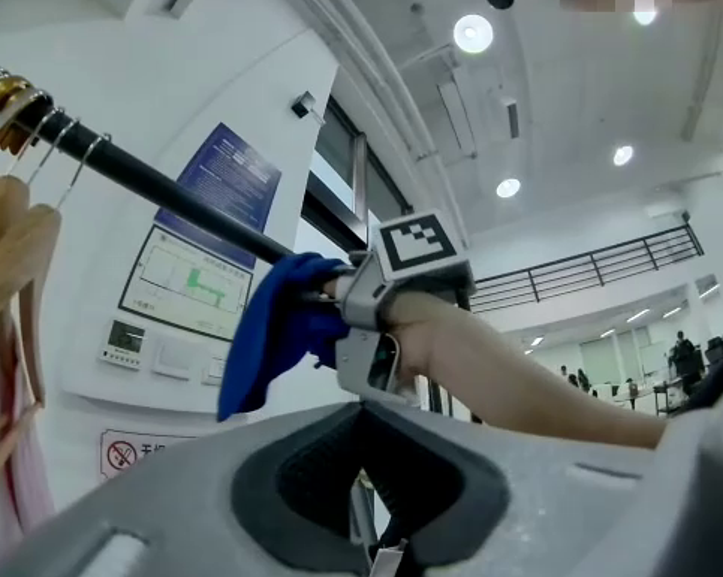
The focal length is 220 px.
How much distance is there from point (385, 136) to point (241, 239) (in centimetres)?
325.5

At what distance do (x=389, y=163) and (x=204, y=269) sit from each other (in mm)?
3266

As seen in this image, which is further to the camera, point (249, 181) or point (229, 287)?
point (249, 181)

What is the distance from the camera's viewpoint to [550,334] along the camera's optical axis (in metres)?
3.890

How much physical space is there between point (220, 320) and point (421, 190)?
3.704 m

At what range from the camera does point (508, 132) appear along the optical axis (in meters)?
2.950

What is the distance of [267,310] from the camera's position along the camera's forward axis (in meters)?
0.172

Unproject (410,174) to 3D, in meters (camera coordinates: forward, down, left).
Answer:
(3.236, -1.770, -0.752)

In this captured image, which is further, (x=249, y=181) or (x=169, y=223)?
(x=249, y=181)

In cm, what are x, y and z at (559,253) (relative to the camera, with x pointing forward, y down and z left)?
(372.2, -75.3, -403.4)

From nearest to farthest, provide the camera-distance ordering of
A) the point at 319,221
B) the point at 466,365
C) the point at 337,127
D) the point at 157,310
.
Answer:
the point at 466,365
the point at 157,310
the point at 319,221
the point at 337,127

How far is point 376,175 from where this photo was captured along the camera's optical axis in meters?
3.063

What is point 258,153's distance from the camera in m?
0.732

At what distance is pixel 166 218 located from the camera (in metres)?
0.435

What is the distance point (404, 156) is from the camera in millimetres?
3089

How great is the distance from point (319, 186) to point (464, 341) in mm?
1557

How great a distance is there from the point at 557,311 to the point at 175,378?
5.138 metres

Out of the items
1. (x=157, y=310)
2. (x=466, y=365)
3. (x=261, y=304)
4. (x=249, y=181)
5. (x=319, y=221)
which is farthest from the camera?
(x=319, y=221)

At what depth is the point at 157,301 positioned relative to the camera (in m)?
0.391

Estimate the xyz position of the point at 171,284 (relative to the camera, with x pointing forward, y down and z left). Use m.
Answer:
(0.424, -0.011, 0.427)

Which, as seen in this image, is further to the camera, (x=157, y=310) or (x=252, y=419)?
(x=252, y=419)

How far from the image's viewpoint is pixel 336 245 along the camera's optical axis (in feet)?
5.683

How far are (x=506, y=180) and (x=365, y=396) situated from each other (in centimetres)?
502.0
